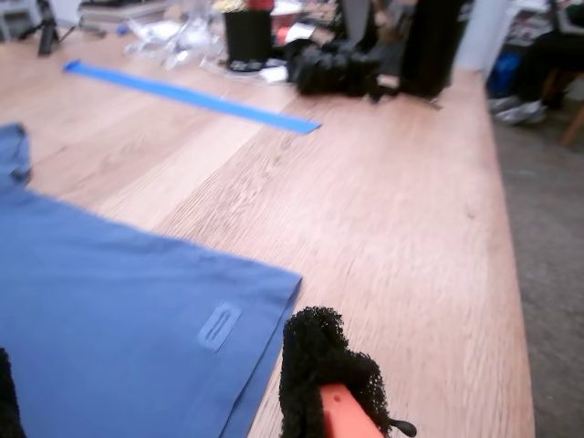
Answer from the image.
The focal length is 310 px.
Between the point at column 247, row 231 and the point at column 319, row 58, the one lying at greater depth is the point at column 319, row 58.
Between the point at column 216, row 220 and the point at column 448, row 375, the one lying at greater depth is the point at column 216, row 220.
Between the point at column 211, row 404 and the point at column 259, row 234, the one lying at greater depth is the point at column 259, row 234.
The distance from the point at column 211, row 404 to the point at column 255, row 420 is 2.3 centimeters.
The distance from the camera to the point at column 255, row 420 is 14.6 centimeters.
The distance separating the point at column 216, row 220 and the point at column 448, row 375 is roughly 18.0 centimeters.
